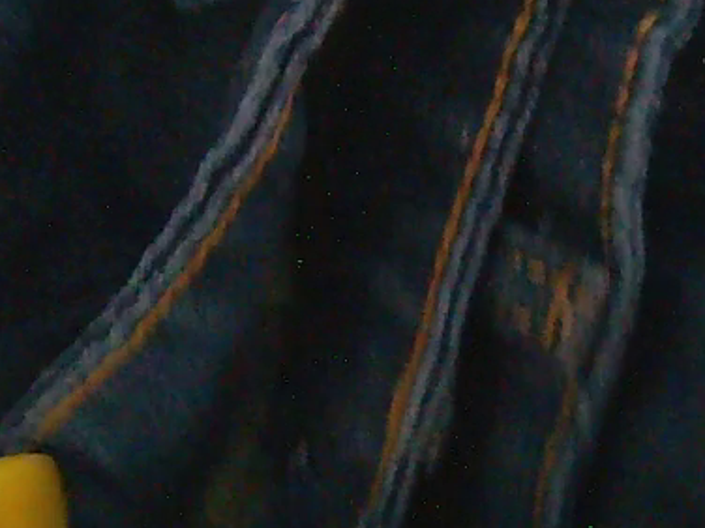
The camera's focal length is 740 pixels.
### How far must the end effector move forward until its tips are level with the denim near (87, 102) (mm)?
Approx. 50 mm.

